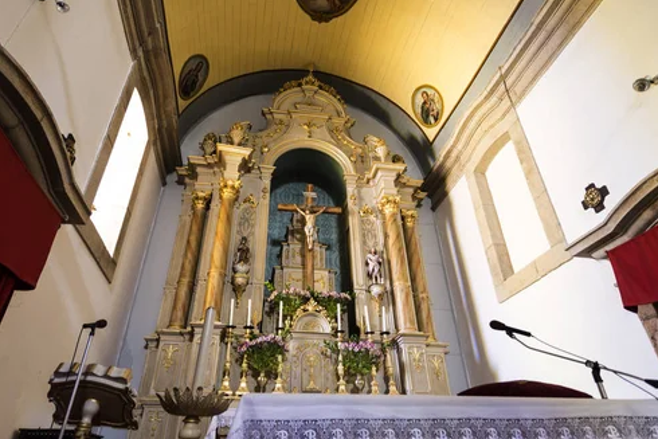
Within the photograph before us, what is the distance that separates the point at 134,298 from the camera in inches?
247

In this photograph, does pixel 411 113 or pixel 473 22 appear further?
pixel 411 113

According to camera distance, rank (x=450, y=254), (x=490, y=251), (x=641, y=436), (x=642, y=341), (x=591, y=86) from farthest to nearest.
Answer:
(x=450, y=254)
(x=490, y=251)
(x=591, y=86)
(x=642, y=341)
(x=641, y=436)

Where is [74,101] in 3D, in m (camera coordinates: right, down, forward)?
(-2.16, -1.00, 3.53)

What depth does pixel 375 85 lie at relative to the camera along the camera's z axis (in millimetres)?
8713

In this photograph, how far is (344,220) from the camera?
7.84 m

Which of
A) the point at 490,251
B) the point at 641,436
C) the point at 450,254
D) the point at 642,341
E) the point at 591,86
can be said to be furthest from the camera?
the point at 450,254

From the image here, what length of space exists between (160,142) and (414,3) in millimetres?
4662

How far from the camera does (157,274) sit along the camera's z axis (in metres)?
6.57

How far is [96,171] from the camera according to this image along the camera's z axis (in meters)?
4.06

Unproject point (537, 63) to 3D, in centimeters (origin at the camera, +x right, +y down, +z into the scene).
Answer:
(264, -198, 545)

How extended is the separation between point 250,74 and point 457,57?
3954 mm

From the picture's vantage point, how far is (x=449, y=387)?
6075 mm

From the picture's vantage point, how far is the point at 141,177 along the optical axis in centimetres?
595

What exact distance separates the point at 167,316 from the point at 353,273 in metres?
2.85

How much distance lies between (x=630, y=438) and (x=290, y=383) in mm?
4022

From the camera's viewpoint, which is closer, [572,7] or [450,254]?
[572,7]

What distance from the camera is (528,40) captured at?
5477mm

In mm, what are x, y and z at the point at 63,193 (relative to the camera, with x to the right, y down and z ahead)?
(-1866, -180, 2953)

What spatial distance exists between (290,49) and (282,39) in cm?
30

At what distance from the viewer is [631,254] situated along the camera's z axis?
3764mm

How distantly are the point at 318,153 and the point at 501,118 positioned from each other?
328 cm

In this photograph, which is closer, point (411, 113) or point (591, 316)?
point (591, 316)
